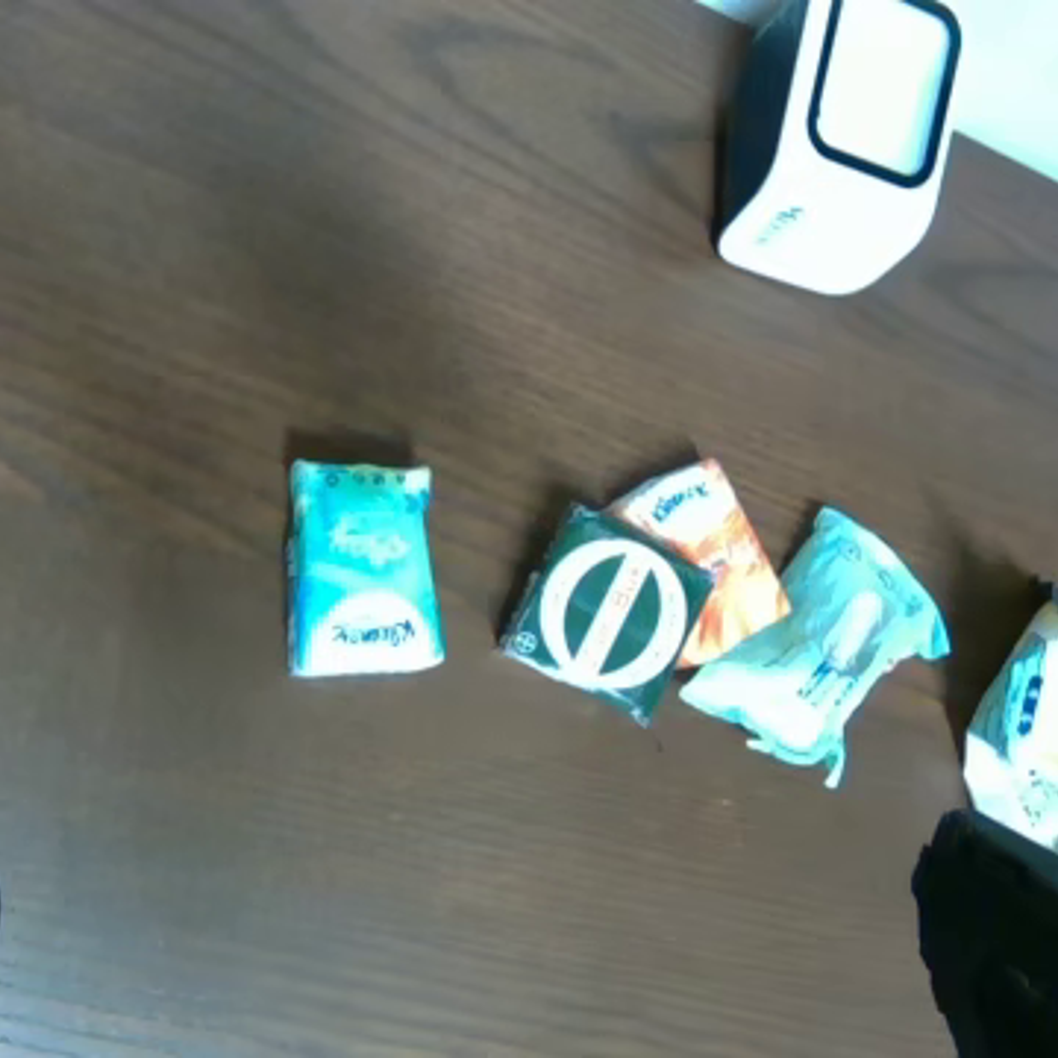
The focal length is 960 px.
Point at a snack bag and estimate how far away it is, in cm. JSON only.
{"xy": [686, 509], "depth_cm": 38.9}
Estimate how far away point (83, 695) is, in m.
0.323
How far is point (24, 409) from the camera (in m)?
0.337
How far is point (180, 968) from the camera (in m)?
0.315
